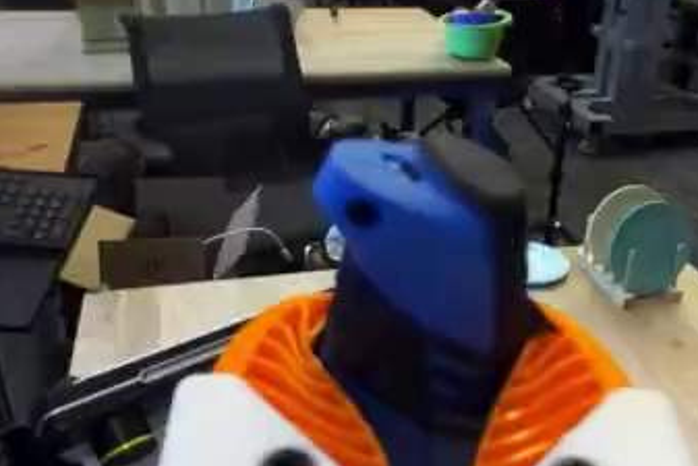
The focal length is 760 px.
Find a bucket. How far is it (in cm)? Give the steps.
Pixel: (475, 40)
Endpoints: (446, 35), (502, 35)
Size in the image = 502 - 446 = 56 px
Physical size: about 18.3 cm
Distance = focal length * physical size / size in the image = 760 * 18.3 / 56 = 248.4 cm
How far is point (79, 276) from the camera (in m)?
1.069
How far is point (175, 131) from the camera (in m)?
2.095
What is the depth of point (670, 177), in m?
3.792
